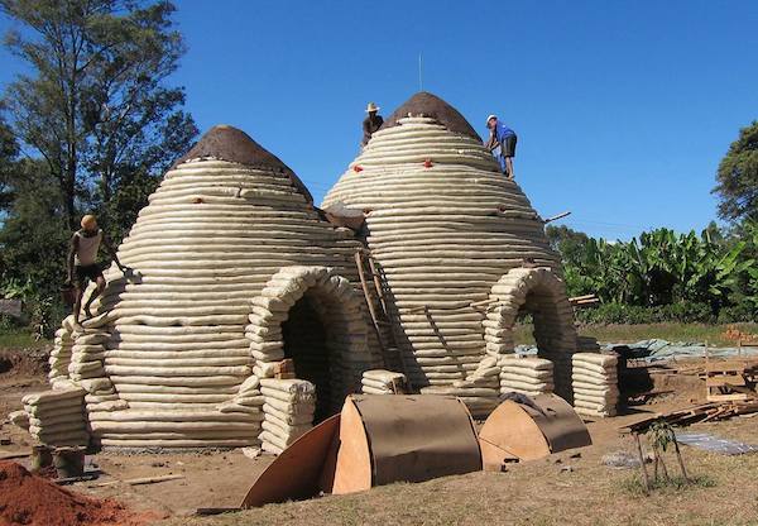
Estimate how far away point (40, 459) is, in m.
9.62
